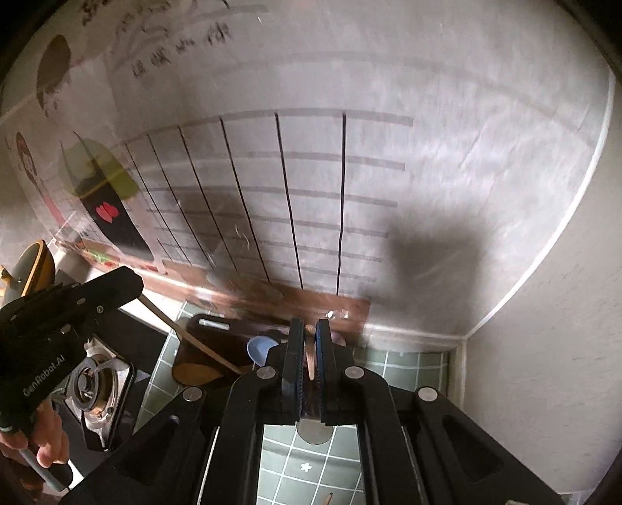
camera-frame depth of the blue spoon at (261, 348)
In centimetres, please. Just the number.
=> 24.4
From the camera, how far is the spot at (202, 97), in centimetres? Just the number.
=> 12.0
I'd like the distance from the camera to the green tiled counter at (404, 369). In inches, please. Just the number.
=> 12.0
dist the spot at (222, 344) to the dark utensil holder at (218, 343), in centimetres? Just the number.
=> 0.6
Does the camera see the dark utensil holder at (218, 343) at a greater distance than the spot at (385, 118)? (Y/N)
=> Y.
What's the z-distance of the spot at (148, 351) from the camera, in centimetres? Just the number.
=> 34.2
